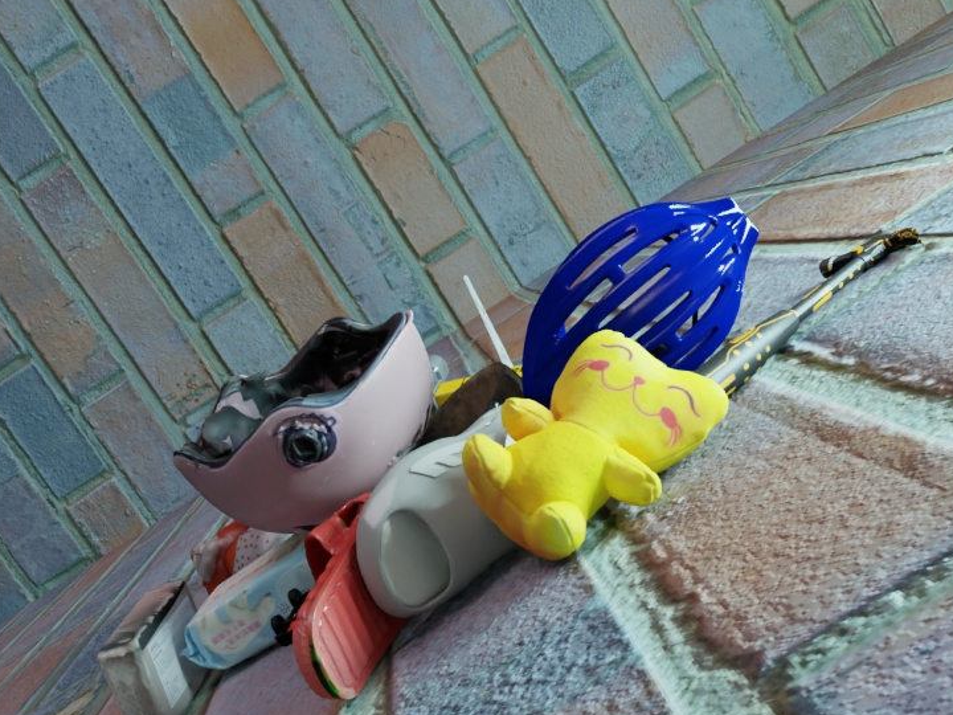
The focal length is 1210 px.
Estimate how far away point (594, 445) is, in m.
0.841
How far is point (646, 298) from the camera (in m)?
1.020
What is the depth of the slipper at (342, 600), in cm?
92.1
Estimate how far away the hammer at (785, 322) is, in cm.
102.8
